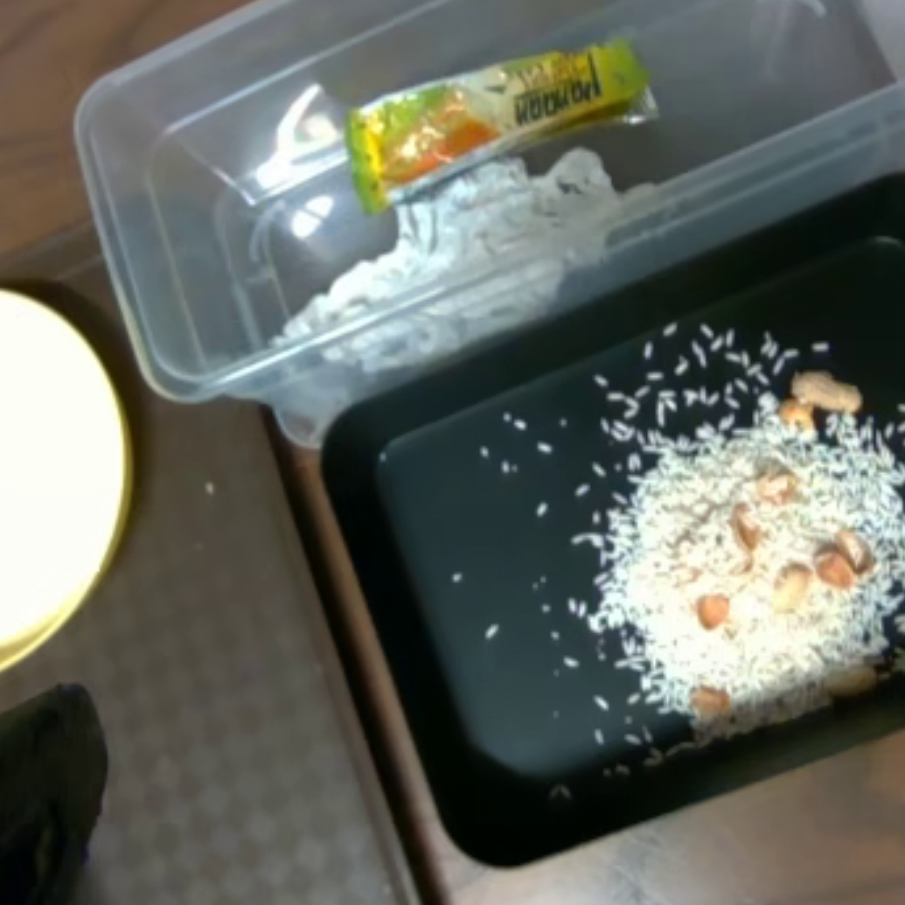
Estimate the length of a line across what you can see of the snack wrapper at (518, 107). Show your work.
True span ≈ 13.2 cm
Opposite edges: (352, 165), (639, 65)
Span in the image = √((639 - 352)² + (165 - 65)²) = 304 px
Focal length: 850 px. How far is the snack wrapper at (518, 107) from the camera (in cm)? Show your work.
Distance = focal length · true span / span in the image = 850 · 13.2 / 304 = 36.9 cm
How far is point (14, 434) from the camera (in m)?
0.408
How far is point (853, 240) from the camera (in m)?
0.353
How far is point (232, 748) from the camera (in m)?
0.369
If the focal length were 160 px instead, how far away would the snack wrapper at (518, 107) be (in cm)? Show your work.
Distance = focal length · true span / span in the image = 160 · 13.2 / 304 = 6.9 cm
